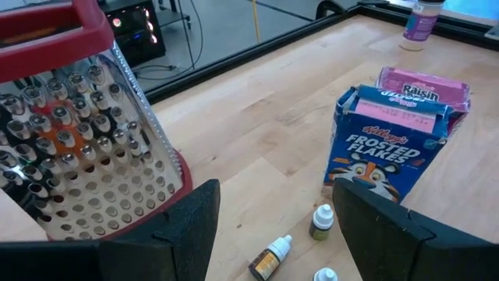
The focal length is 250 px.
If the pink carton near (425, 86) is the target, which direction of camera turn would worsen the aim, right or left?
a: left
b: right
a: left
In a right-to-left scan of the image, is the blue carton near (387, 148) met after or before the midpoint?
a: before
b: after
a: before
